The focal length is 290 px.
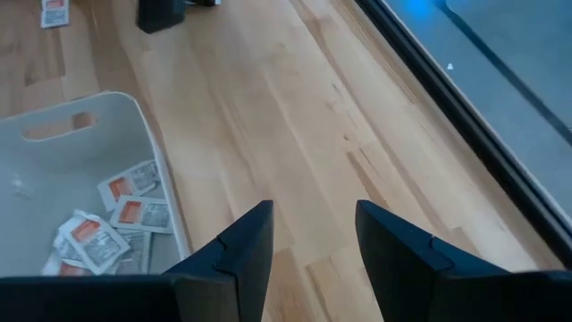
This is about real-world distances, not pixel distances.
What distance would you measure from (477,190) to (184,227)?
11.97 inches

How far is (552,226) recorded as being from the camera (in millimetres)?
279

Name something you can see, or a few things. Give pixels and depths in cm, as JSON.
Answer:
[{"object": "tray", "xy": [54, 161], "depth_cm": 27.0}]

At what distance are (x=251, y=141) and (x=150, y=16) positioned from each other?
6.86 inches

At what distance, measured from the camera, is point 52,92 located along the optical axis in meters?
0.33

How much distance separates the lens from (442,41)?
1683 mm

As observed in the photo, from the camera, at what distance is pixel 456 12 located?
1.80 m

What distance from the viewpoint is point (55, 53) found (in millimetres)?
359

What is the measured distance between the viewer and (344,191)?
0.30 metres

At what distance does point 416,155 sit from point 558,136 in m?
1.61

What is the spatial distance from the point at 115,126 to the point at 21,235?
12.6 cm

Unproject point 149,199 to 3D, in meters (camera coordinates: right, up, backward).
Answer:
(-0.137, -0.037, -0.277)

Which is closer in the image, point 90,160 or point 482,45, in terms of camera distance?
point 90,160

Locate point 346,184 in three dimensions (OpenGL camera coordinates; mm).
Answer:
(57, -25, -302)

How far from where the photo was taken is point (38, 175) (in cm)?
27.2

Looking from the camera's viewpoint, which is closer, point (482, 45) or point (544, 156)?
point (544, 156)

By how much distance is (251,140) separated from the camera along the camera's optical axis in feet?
1.05

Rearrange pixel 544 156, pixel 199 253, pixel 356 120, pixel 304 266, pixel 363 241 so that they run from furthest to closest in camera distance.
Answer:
pixel 544 156, pixel 356 120, pixel 304 266, pixel 363 241, pixel 199 253
